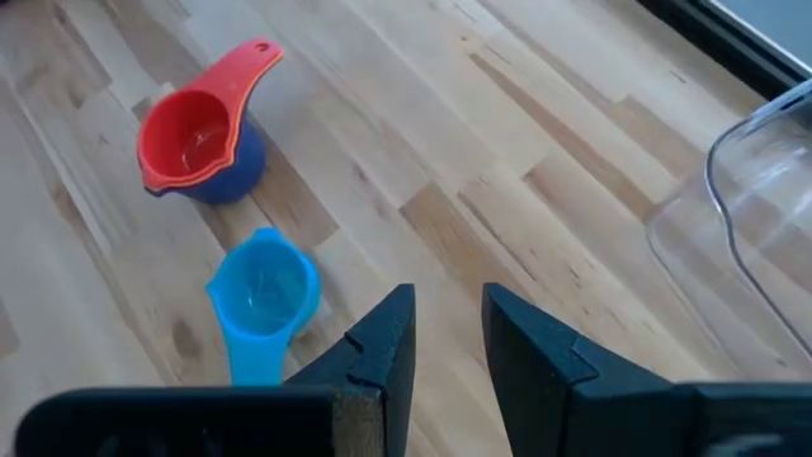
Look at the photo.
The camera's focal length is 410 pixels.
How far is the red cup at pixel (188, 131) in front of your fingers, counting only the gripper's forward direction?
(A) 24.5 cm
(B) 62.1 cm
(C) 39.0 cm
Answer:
(A)
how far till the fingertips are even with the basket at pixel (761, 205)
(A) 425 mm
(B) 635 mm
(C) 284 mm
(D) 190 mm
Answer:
(D)
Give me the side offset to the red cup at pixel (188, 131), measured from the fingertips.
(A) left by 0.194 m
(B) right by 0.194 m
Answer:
(A)
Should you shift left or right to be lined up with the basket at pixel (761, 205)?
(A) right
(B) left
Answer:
(A)
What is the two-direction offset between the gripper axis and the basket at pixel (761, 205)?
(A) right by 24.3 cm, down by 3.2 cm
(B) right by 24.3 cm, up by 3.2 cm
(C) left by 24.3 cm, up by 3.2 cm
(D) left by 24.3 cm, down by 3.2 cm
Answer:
(A)
